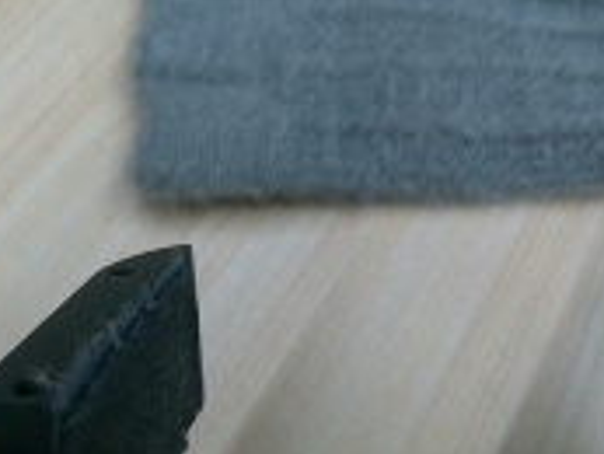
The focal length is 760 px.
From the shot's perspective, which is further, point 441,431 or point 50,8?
point 50,8

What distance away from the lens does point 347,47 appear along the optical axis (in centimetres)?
15.3

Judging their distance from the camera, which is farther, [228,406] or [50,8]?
[50,8]

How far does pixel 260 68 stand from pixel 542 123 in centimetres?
5.6

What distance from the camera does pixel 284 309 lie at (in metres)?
0.132

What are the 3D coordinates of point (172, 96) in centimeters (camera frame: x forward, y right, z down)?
(14.9, -2.4, -2.5)

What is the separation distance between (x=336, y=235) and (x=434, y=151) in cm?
2.5

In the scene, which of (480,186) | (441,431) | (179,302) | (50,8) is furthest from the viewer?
(50,8)

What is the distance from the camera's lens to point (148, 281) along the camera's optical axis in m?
0.085

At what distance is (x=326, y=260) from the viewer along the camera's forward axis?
136mm

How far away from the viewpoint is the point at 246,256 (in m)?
0.137

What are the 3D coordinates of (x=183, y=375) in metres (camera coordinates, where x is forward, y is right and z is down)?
(0.090, -0.013, 0.017)

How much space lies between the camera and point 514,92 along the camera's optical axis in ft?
0.481

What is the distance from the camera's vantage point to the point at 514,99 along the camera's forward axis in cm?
14.6

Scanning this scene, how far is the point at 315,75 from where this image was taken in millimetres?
150

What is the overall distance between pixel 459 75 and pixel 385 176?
0.027m

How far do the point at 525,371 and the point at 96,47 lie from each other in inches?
4.11

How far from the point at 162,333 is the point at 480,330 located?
65 mm

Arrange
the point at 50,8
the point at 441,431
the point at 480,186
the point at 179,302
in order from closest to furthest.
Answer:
1. the point at 179,302
2. the point at 441,431
3. the point at 480,186
4. the point at 50,8

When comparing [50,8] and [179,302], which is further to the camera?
[50,8]

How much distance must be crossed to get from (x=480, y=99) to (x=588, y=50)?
0.027 metres

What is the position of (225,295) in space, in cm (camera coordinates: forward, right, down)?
(13.3, -1.3, 1.2)

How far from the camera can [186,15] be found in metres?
0.161
